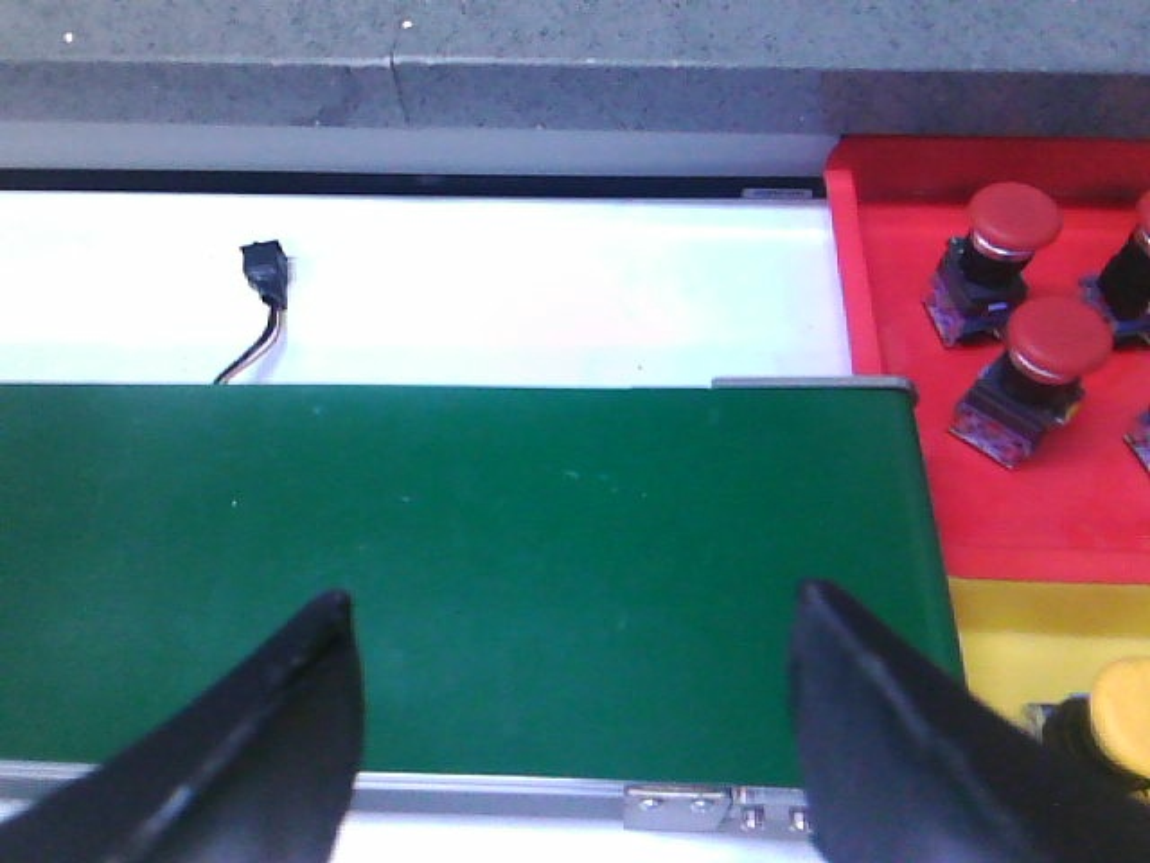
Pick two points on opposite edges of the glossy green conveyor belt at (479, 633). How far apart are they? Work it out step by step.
True size: about 14.1 cm
Opposite edges: (479, 773), (480, 388)
Apparent size = sqrt((480 - 479)^2 + (773 - 388)^2) = 385 px
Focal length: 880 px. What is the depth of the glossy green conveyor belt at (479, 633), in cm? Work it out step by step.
Distance from the camera = focal length * true size / apparent size = 880 * 14.1 / 385 = 32.2 cm
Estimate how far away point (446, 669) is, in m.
0.293
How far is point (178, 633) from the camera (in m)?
0.303
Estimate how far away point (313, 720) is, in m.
0.093
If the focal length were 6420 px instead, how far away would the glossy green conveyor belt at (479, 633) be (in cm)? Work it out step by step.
Distance from the camera = focal length * true size / apparent size = 6420 * 14.1 / 385 = 235.1 cm
